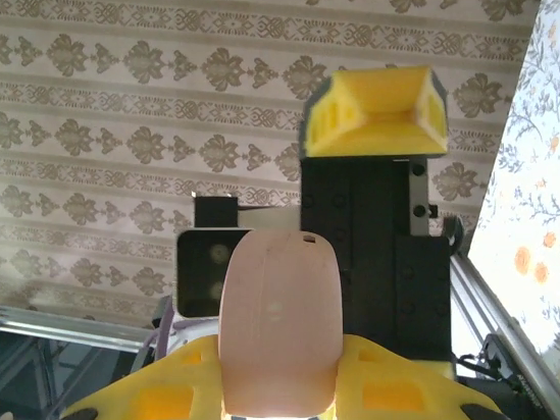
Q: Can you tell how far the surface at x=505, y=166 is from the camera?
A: Roughly 54.3 centimeters from the viewpoint.
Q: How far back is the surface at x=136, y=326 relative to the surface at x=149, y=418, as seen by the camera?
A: Around 78.8 centimeters, I think.
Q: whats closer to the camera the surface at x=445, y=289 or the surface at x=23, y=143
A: That would be the surface at x=445, y=289.
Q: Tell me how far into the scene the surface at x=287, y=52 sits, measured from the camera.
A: I'd estimate 63.3 centimeters.
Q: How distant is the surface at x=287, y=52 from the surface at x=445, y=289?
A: Around 54.2 centimeters.
